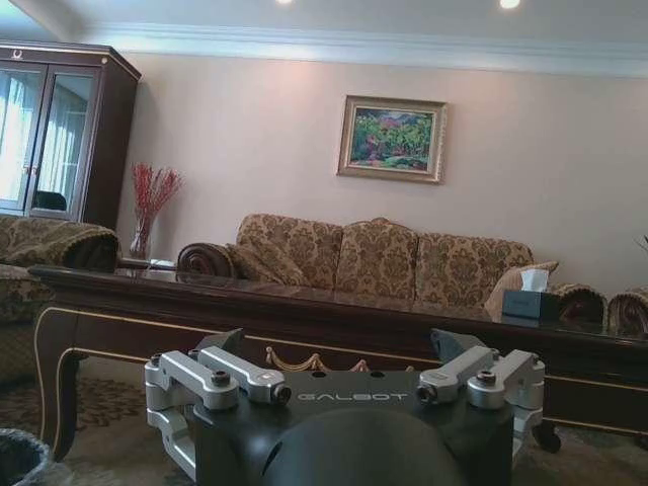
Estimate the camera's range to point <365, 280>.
2651 mm.
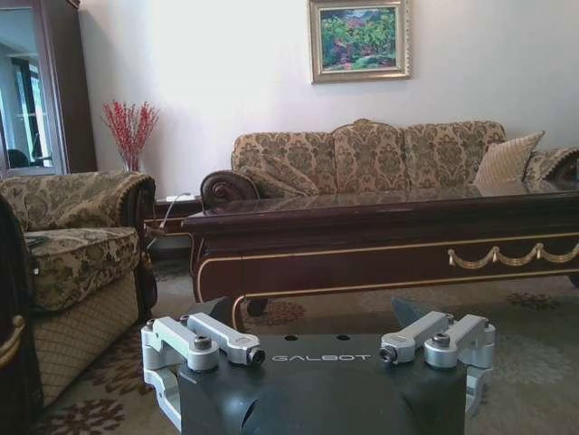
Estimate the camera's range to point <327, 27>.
2785 mm.
